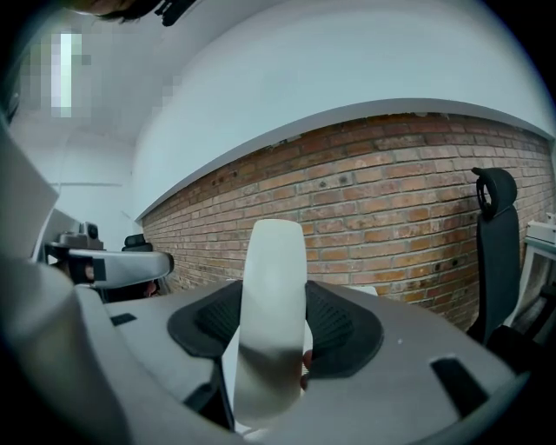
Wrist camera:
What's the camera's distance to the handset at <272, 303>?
3.4 inches
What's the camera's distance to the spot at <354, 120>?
16.6 inches
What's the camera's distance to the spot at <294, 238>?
4.4 inches
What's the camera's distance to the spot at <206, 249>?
33.9 inches
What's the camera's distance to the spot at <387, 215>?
16.2 inches
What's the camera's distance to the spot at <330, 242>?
20.2 inches
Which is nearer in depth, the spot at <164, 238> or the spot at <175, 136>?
The spot at <175, 136>
